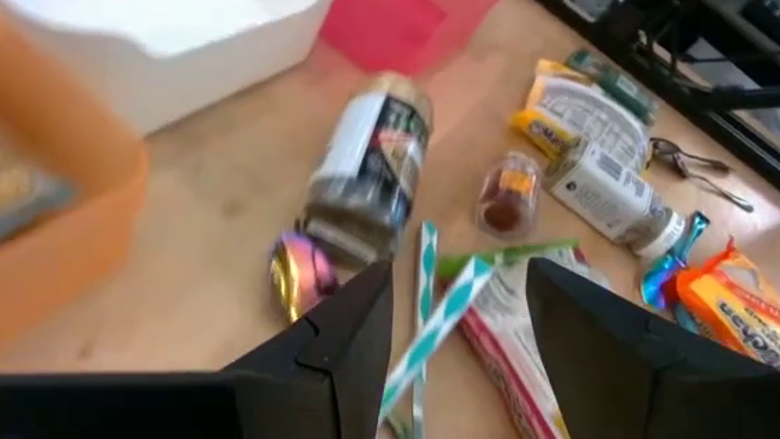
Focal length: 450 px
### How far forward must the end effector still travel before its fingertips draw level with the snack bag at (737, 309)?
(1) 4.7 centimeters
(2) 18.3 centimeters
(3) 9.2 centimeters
2

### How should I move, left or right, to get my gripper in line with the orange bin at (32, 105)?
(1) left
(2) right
1

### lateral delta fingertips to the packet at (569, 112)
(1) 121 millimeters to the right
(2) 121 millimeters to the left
1

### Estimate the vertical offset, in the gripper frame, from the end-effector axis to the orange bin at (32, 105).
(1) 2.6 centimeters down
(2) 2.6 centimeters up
2

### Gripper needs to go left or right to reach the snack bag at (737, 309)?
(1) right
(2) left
1

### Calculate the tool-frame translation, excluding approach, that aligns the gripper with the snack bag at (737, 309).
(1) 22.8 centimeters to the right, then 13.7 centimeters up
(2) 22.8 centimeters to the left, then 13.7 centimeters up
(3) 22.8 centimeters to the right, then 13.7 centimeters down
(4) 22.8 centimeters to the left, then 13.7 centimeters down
3

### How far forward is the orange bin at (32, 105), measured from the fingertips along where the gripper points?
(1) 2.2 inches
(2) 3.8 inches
2

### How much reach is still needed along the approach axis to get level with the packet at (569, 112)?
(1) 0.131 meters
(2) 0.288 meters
2

